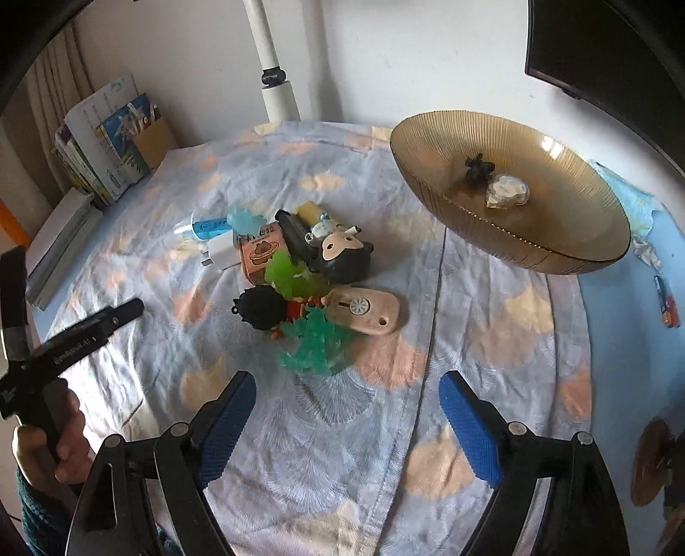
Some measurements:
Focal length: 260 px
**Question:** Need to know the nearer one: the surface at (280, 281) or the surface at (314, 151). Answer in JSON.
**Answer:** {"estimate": "surface at (280, 281)"}

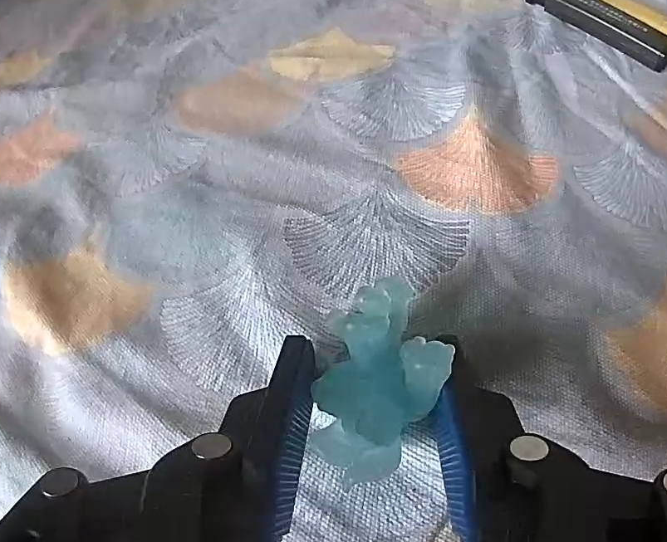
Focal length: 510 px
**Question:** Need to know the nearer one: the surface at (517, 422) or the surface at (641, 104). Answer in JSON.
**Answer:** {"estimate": "surface at (517, 422)"}

